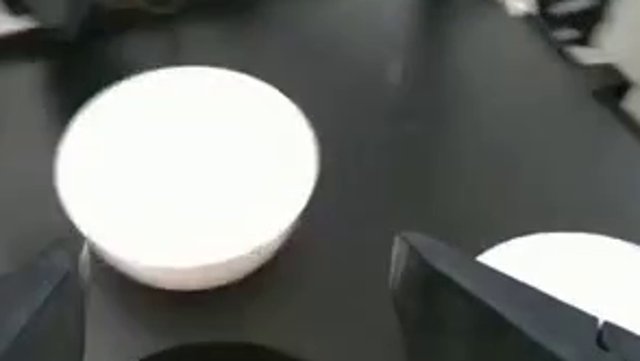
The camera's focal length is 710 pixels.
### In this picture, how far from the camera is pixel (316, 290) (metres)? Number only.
0.446

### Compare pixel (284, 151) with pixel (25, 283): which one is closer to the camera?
pixel (25, 283)

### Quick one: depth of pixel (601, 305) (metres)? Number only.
0.412

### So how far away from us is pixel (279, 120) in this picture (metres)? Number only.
0.460

